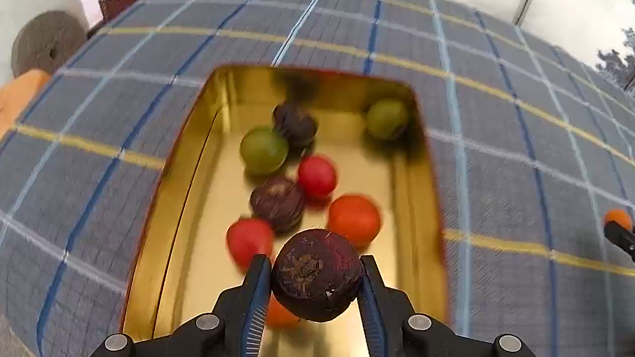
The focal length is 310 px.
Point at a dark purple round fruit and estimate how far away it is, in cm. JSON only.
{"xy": [315, 275], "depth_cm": 10.5}
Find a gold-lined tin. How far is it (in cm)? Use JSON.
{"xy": [190, 194], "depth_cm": 22.5}
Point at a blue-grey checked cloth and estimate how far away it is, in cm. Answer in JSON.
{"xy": [486, 124], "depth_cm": 30.4}
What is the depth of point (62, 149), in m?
0.244
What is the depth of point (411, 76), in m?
0.337
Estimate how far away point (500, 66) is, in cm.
38.7
